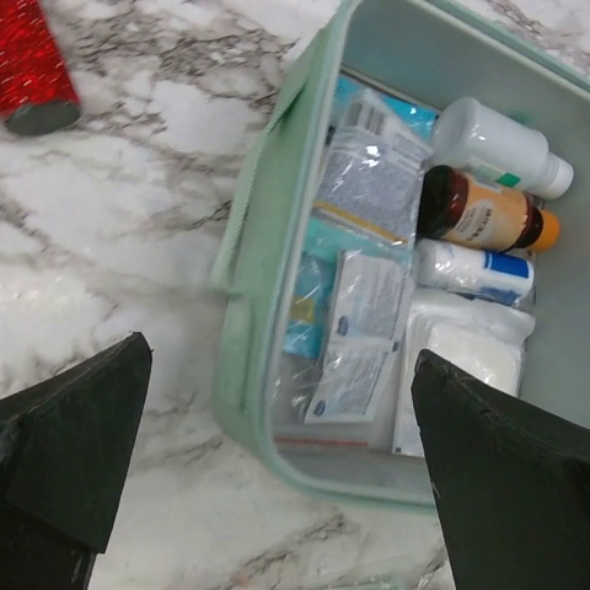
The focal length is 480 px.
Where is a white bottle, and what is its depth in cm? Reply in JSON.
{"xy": [477, 140], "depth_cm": 29.6}
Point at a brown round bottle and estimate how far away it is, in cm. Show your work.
Position in the image: (468, 212)
Edge pixels: (482, 248), (495, 184)
Apparent size = √((495 - 482)² + (248 - 184)²) = 65 px
True size ≈ 4.0 cm
Depth = focal length · true size / apparent size = 480 · 4.0 / 65 = 29.5 cm
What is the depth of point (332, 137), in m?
0.270
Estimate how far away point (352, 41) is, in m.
0.272
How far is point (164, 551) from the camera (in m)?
0.258
